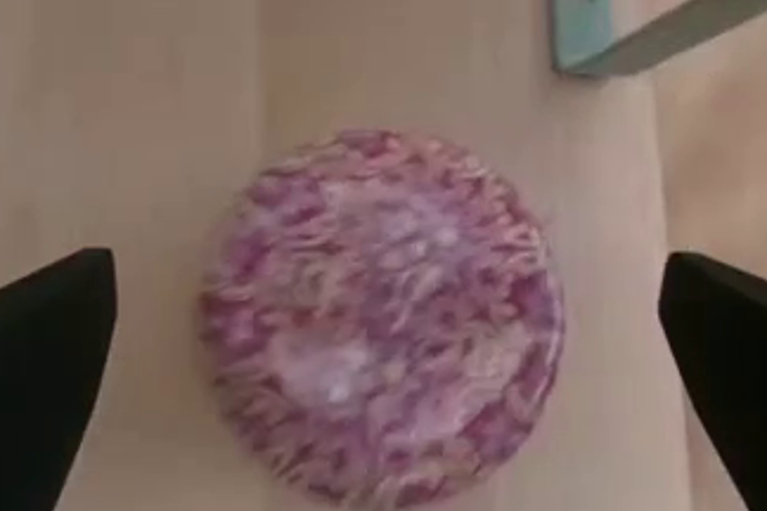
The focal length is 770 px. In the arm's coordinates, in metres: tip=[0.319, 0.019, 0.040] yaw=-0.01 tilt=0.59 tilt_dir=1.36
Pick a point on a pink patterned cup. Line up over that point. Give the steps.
Pink patterned cup: at (377, 313)
Where the gripper would land: (377, 294)
Gap right in the picture ≈ 0.000 m
Gap up in the picture ≈ -0.003 m
Picture right, in the arm's axes = (cos(yaw), sin(yaw)) = (cos(-0.01), sin(-0.01)) = (1.000, -0.010)
Picture up, in the arm's axes = (-sin(yaw), cos(yaw)) = (0.010, 1.000)
Move = gap right × picture right + gap up × picture up = 0.000 × (1.000, -0.010) + (-0.003) × (0.010, 1.000) = (0.000, -0.003) m
Goal = tip + move = (0.319, 0.019) + (0.000, -0.003) = (0.319, 0.016) m
Distance to move = √(0.000² + (-0.003)²) = 0.003 m
Lined up before the move (within 0.02 m)? 0.003 < 0.02, so yes
